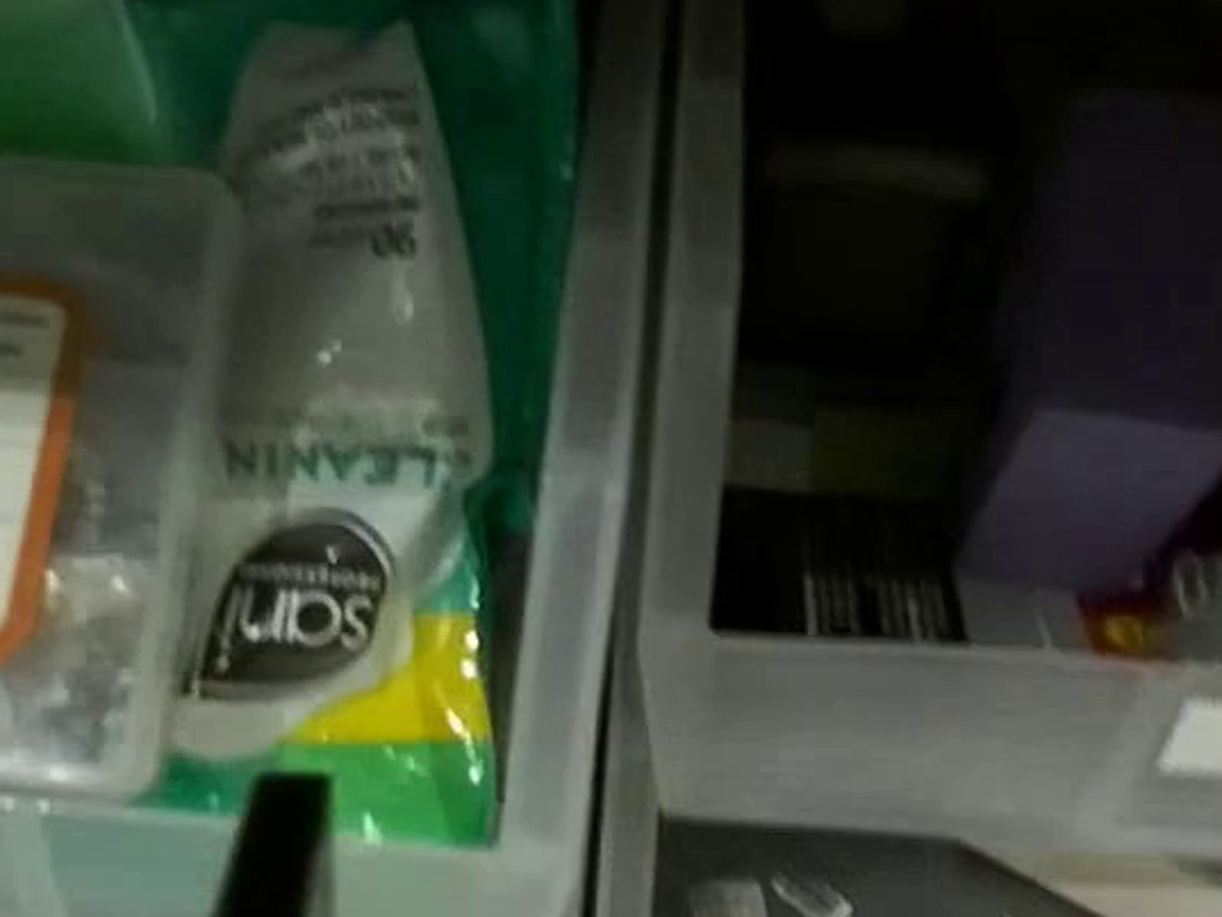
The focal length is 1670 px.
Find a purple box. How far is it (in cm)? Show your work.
Location: (1111, 335)
Edge pixels: (1084, 600), (1174, 96)
Span in pixels = sqrt((1174 - 1084)**2 + (600 - 96)**2) = 512 px
Physical span ~ 10.5 cm
Depth = focal length * physical span / span in pixels = 1670 * 10.5 / 512 = 34.2 cm
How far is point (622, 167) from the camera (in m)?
0.29
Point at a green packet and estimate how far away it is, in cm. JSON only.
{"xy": [353, 287], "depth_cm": 27.8}
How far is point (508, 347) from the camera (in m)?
0.29
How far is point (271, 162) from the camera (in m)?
0.27
